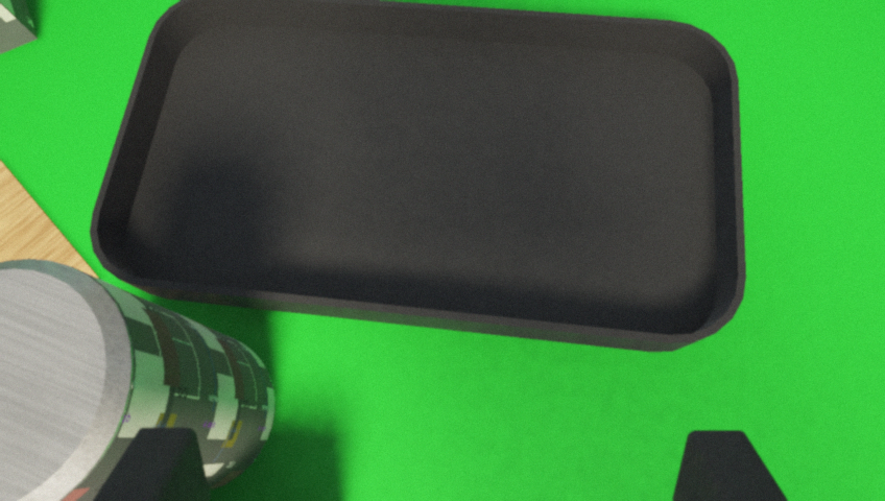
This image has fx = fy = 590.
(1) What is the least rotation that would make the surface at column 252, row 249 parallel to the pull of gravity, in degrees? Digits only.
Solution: 90
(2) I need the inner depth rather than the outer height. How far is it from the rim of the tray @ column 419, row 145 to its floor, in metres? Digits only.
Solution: 0.02
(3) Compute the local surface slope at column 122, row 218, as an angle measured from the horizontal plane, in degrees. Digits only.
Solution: 89
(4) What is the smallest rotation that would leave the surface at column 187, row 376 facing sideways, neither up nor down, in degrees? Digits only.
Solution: 0
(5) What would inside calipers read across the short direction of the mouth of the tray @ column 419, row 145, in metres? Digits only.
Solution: 0.15
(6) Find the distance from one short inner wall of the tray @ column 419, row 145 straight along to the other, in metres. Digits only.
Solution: 0.27
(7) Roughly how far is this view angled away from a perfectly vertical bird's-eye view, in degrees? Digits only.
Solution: 18
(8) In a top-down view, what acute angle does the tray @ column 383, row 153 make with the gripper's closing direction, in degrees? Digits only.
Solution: 7
